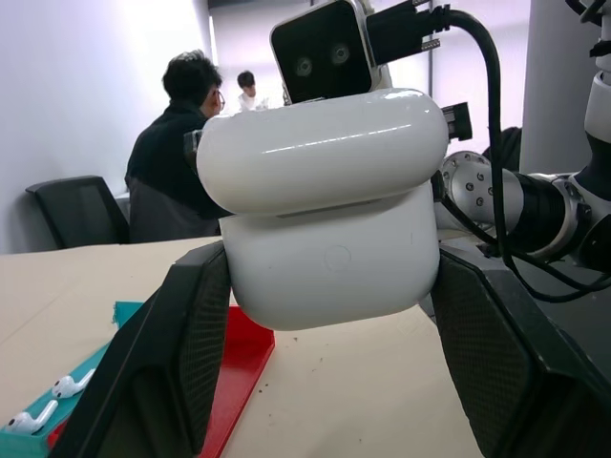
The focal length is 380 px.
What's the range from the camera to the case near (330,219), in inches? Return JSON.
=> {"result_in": 3.3}
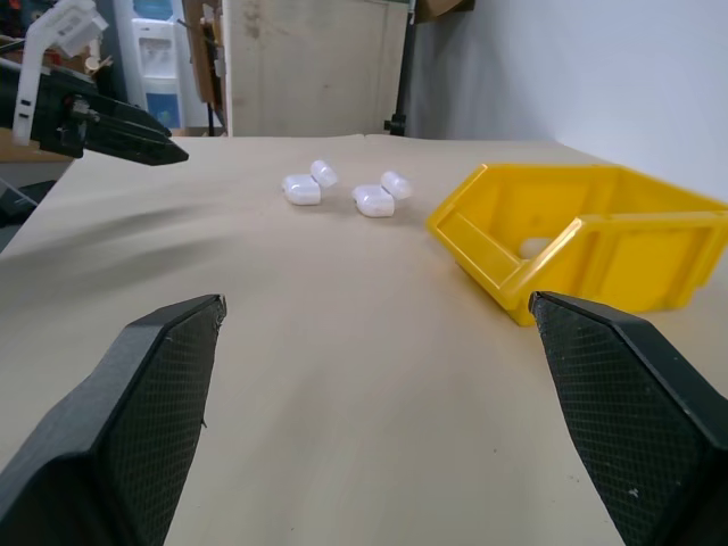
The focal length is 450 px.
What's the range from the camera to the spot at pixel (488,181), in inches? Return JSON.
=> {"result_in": 14.6}
